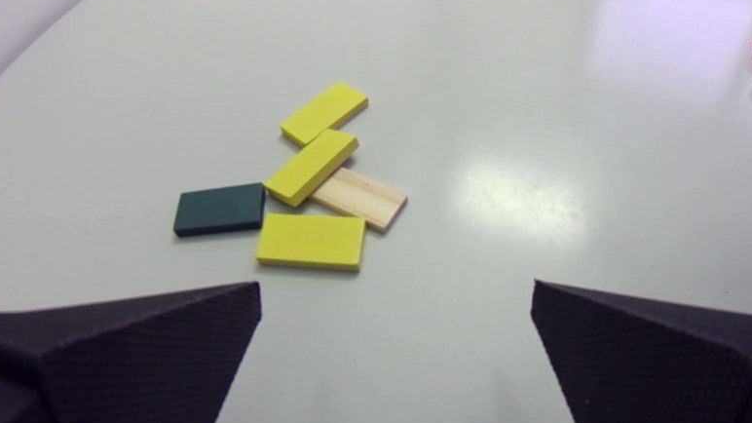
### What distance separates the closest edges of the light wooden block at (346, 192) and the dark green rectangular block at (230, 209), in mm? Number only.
22

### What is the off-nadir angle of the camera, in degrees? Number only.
35

